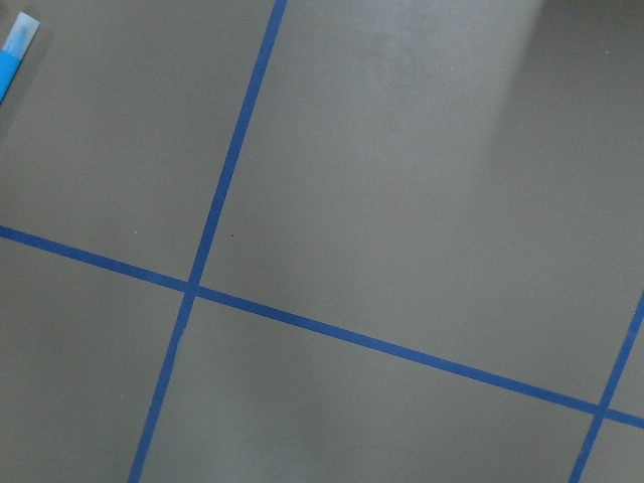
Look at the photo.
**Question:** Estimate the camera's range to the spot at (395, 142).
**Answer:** It's 409 mm away.

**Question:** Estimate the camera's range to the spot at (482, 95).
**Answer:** It's 407 mm away.

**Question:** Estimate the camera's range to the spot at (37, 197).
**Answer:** It's 404 mm away.

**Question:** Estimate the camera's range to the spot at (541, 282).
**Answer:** It's 426 mm away.

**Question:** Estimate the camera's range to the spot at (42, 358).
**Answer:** It's 419 mm away.

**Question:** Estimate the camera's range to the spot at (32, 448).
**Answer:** It's 427 mm away.

